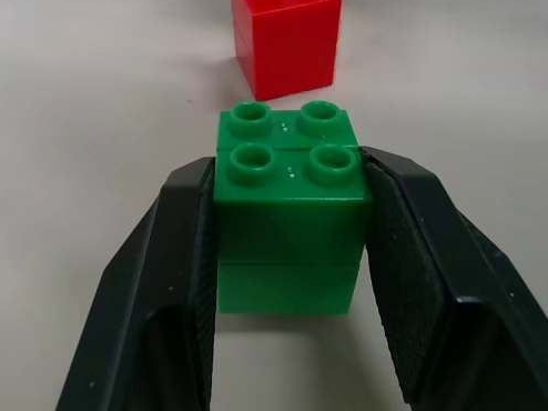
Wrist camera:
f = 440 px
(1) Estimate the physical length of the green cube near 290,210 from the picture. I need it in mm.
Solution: 47
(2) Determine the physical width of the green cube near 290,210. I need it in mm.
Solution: 29
